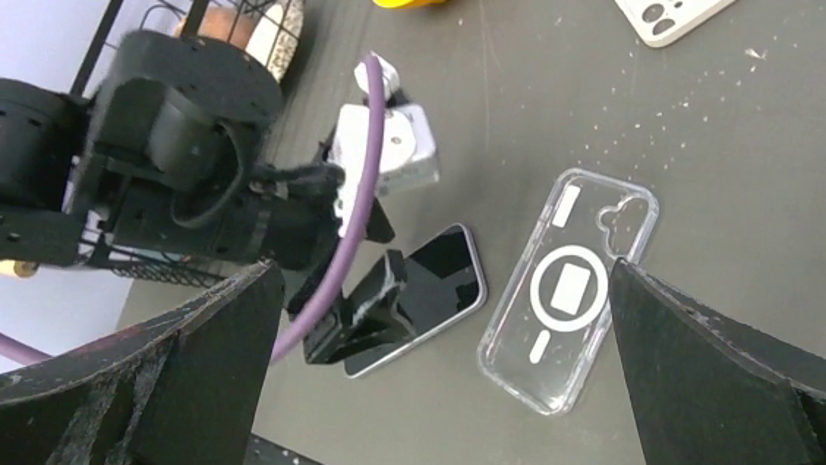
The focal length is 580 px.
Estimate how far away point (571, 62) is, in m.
0.441
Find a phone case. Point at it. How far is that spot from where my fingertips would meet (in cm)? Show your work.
Where the fingertips would meet: pixel (445, 273), depth ≈ 14.9 cm
Phone case: pixel (549, 326), depth ≈ 37.3 cm
Forward = object depth - fingertip depth = 37.3 - 14.9 = 22.4 cm
Right of the fingertips ≈ 6.2 cm
Down from the fingertips ≈ 6.5 cm
Total distance = √(forward² + right² + down²) = √(22.4² + 6.2² + 6.5²) = 24.1 cm
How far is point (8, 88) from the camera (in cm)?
26.4
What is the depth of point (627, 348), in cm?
13.5
